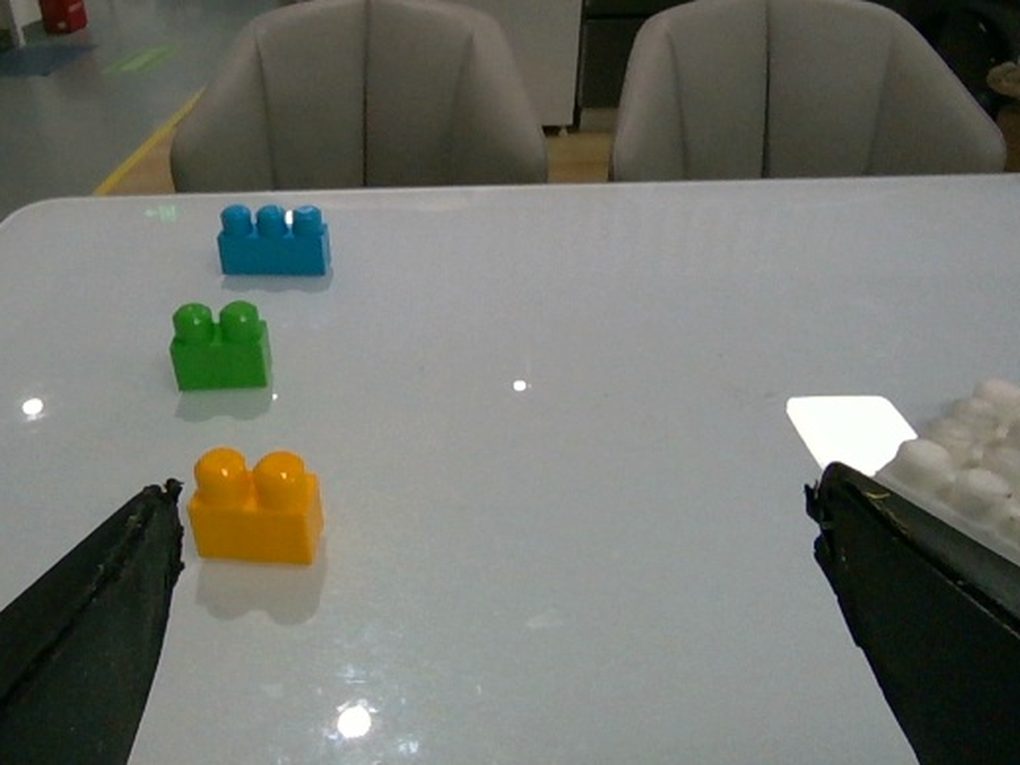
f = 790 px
Quick check: the yellow block located at column 254, row 507 wider than 0.04 m? Write 1 for yes and 0 for no.
1

